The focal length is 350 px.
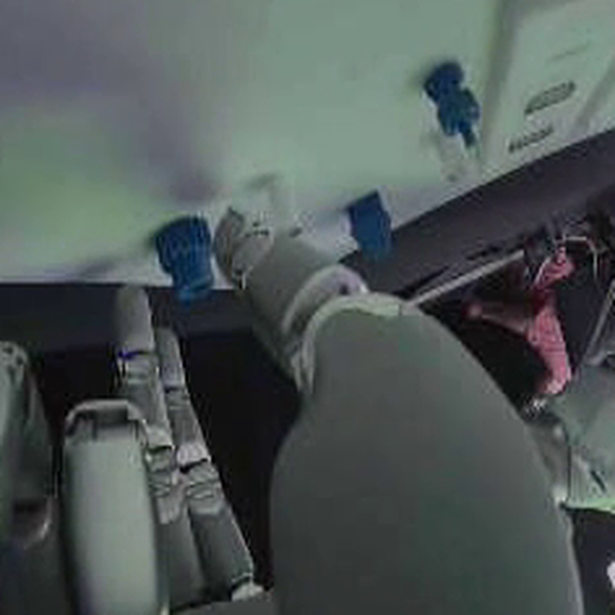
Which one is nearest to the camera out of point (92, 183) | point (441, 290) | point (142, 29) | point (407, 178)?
point (142, 29)

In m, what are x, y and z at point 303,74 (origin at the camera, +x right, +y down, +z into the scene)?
(0.000, -0.051, 0.090)

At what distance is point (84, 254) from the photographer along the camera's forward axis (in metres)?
0.113

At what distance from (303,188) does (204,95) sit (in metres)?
0.074

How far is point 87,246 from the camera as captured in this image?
0.360 feet

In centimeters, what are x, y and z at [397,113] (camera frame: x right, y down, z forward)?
(3.4, -5.8, 12.4)

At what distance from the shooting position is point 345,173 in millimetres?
153

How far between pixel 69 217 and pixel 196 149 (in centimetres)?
4.3

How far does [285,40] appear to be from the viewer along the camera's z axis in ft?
0.252

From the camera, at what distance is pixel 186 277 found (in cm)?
12.7

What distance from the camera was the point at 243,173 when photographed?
121 mm

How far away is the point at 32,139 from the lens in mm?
62

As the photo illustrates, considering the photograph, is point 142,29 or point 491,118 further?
point 491,118

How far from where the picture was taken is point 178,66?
0.070 m

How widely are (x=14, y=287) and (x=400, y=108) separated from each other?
15.1cm

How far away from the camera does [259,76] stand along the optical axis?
3.32 inches

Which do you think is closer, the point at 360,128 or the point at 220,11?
the point at 220,11

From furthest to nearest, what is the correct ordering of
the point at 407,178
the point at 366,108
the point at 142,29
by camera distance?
the point at 407,178 → the point at 366,108 → the point at 142,29

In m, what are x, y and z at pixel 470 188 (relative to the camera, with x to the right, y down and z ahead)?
(0.115, -0.070, 0.235)

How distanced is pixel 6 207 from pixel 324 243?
18.4cm

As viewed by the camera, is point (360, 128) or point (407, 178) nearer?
point (360, 128)

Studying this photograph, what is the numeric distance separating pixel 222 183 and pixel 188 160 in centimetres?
2.1
